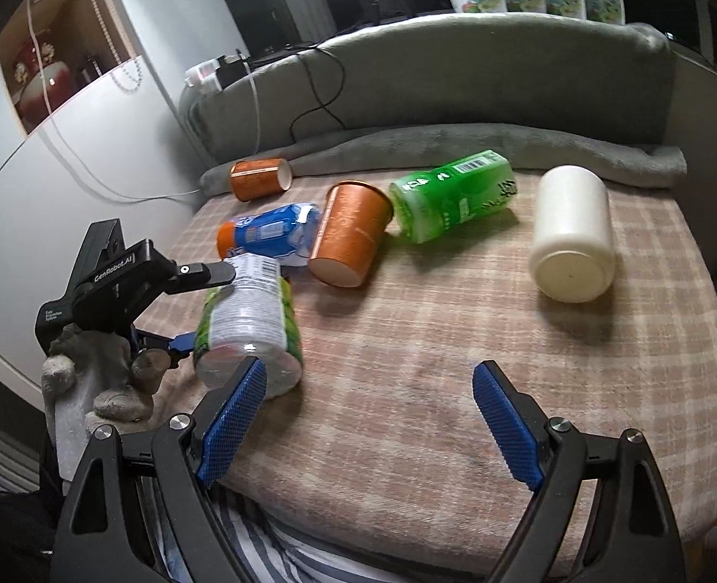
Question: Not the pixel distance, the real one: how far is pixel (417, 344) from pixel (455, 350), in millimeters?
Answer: ~29 mm

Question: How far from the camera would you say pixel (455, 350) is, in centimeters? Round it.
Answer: 20 cm from the camera.

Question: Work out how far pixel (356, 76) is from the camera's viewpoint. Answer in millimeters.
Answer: Roughly 322 mm from the viewpoint.

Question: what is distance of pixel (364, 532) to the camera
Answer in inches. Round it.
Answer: About 6 in.

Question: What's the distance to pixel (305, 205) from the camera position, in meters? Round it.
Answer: It's about 0.28 m away.

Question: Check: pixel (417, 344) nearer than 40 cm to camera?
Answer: Yes

